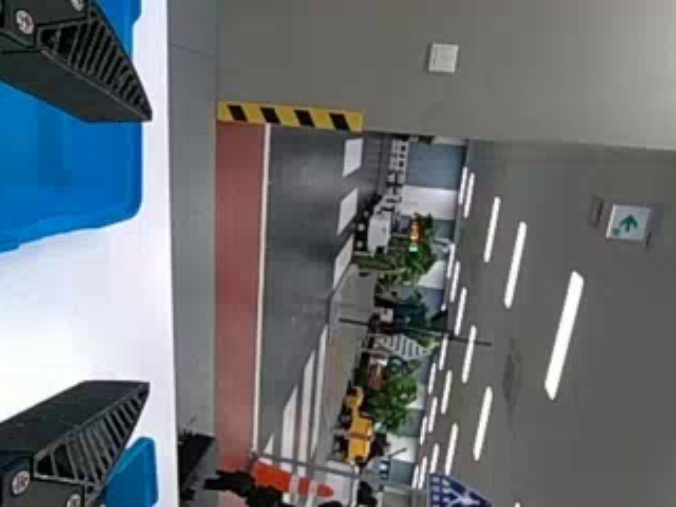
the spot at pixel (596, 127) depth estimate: 2.16 m
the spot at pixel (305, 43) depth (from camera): 2.29 m
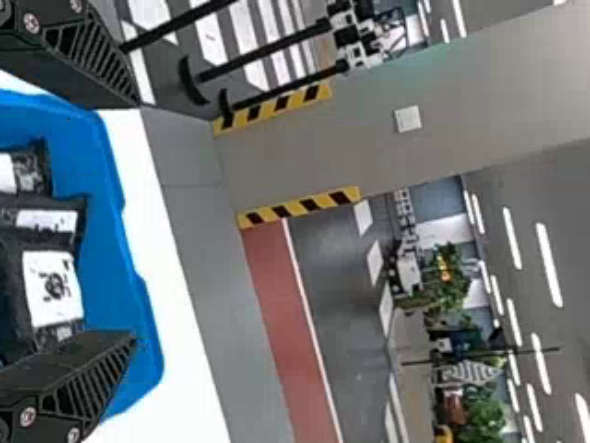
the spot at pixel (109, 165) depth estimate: 0.45 m
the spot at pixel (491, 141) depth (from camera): 2.10 m
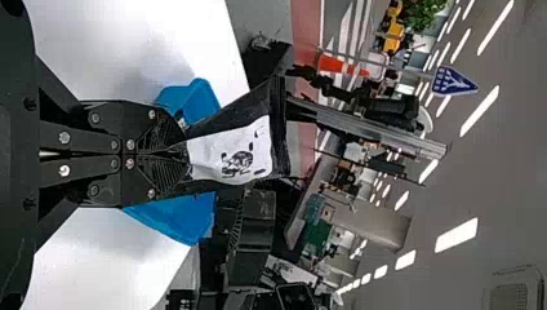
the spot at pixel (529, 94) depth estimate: 3.53 m
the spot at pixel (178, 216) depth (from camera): 0.64 m
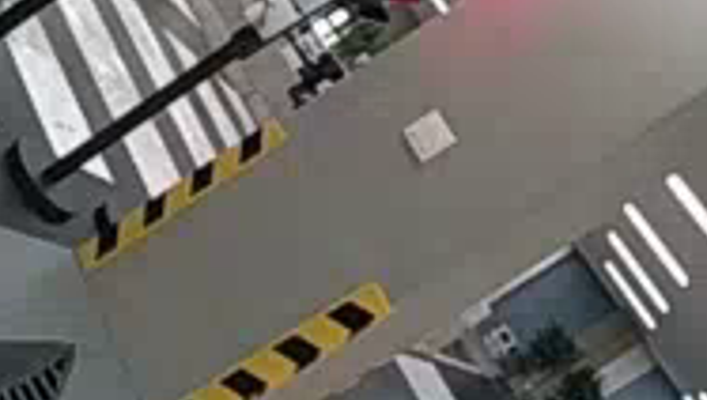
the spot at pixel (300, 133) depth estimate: 2.60 m
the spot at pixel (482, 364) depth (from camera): 11.30 m
